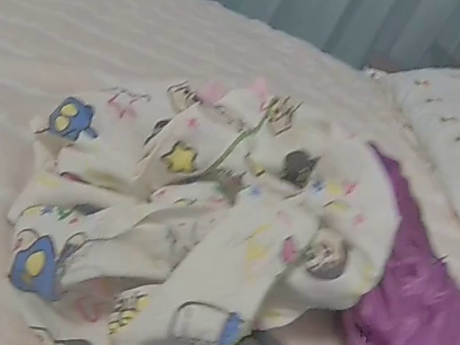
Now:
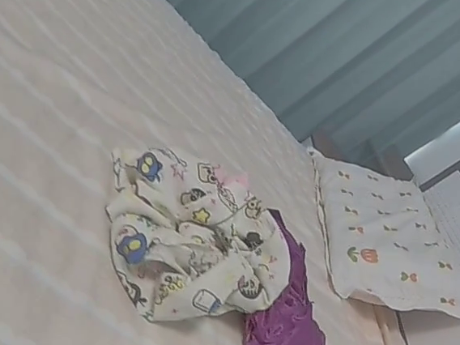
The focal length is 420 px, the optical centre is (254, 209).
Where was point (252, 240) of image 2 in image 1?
[297, 168]
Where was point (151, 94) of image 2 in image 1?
[112, 48]
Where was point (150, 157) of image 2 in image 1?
[71, 103]
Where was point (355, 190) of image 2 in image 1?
[443, 95]
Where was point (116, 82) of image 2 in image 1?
[47, 45]
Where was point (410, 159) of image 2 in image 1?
out of view
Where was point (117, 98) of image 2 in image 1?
[48, 62]
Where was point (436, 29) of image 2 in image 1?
out of view
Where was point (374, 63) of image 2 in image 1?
out of view
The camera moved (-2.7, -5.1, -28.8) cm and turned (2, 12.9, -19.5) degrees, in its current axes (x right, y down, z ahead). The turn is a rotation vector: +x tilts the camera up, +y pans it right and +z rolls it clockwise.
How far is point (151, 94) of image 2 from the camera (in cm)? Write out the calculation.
Match in image 1: (112, 48)
Lens distortion: too large to triangulate
Depth by eye: about 78.5 cm
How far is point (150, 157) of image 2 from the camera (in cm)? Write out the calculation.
Match in image 1: (71, 103)
Lens distortion: too large to triangulate
Depth by eye: about 54.7 cm
